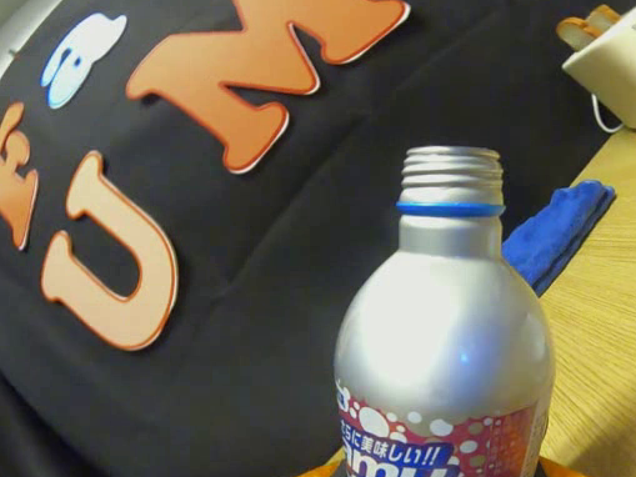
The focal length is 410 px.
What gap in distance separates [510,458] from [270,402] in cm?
53.2

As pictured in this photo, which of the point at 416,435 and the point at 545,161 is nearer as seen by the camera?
the point at 416,435

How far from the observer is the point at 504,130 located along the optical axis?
0.511 metres

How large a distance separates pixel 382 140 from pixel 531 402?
1.576 feet

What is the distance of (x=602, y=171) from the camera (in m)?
0.433

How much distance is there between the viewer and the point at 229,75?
521mm

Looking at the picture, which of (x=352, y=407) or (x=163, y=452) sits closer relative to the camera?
(x=352, y=407)

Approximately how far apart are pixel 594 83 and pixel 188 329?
66.6 cm

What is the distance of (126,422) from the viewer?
0.570 m

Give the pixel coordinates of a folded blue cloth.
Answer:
[559,227]

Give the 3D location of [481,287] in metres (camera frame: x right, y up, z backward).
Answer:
(0.038, -0.012, -0.086)

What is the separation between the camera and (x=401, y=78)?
510mm

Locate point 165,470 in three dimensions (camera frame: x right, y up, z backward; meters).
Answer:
(-0.306, -0.432, -0.566)

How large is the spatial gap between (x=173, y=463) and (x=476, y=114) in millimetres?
795

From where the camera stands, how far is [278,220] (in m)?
0.531

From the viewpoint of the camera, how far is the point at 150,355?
0.556m

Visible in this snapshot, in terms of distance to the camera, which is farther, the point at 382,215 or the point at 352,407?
the point at 382,215

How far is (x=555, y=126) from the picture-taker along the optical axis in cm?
51.1
